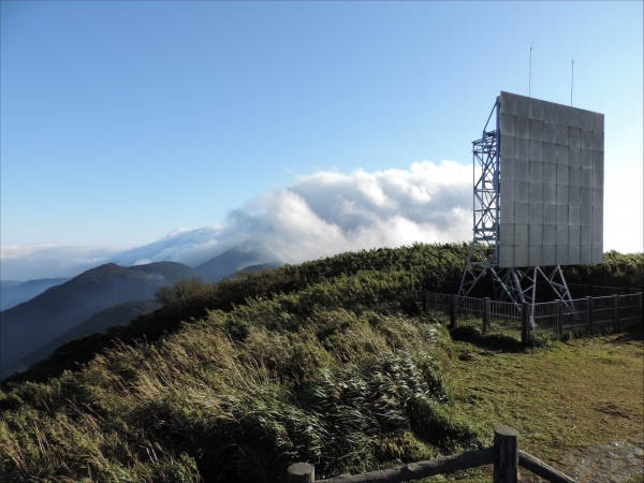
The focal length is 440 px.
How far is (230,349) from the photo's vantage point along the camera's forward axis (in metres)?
8.50

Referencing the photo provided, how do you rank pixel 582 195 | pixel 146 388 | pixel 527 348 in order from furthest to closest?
1. pixel 582 195
2. pixel 527 348
3. pixel 146 388

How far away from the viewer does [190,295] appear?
23016mm

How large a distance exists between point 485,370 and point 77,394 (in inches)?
334

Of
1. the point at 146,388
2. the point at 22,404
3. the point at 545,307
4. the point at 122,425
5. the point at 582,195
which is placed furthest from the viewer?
the point at 582,195

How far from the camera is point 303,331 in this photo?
966 cm

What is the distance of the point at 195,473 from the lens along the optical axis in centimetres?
480

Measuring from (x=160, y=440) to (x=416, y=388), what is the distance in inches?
157

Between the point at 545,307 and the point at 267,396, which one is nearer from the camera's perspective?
the point at 267,396

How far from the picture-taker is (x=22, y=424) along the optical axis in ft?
21.5

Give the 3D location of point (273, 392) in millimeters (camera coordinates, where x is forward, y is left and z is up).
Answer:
(6094, 674, -2081)

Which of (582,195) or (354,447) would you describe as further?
(582,195)

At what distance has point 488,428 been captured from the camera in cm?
677

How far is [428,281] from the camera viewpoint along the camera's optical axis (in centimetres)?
1948

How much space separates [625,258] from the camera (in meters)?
22.7

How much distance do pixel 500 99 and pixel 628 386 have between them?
10.0 meters

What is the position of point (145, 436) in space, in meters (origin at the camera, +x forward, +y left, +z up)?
(5.37, 2.15, -2.37)

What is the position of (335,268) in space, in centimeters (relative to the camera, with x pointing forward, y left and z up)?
(2419, -73, -150)

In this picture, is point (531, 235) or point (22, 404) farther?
point (531, 235)

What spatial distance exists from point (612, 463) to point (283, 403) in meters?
4.64

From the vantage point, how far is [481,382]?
9336 millimetres

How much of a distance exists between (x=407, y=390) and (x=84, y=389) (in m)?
5.61

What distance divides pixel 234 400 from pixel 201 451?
71 cm
